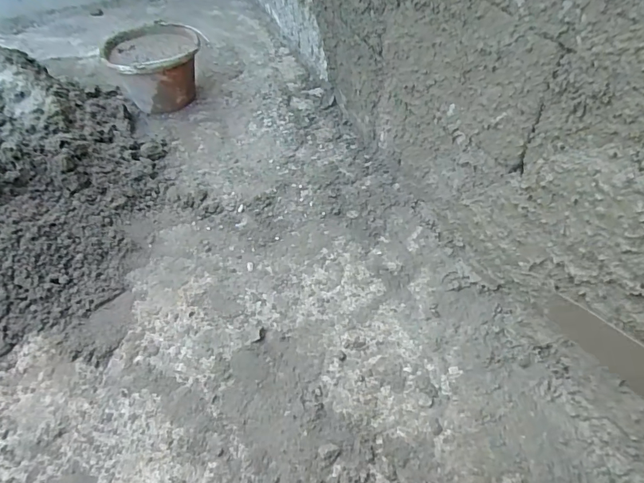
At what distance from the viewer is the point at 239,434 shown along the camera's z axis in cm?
66.8

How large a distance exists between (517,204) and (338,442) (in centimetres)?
44.1

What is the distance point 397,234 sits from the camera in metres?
0.909

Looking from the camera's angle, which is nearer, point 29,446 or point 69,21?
point 29,446

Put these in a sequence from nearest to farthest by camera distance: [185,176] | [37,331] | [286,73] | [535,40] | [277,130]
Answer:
[535,40] → [37,331] → [185,176] → [277,130] → [286,73]

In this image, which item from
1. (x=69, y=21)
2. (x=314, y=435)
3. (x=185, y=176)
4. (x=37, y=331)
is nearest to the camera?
(x=314, y=435)

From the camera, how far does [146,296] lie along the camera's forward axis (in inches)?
32.65

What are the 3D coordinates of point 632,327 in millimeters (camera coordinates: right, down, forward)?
(374, 104, 536)

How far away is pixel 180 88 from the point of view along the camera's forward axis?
3.770 ft

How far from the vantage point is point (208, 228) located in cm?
93.4

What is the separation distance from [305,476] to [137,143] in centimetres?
84.4

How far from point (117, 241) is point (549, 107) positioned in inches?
30.98

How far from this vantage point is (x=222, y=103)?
1231 mm

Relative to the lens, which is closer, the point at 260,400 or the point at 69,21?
the point at 260,400

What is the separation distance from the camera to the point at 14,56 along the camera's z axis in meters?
1.012

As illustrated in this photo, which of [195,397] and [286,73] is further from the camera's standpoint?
[286,73]

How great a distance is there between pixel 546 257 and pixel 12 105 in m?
1.026

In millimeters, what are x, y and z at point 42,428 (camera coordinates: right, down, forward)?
(-433, 289, 689)

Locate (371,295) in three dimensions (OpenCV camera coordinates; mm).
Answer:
(91, 99, 819)

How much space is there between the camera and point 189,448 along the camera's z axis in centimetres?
66.0

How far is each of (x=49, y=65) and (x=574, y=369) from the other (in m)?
1.531

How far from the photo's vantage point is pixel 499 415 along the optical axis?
0.673 m

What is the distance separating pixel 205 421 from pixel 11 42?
55.47 inches
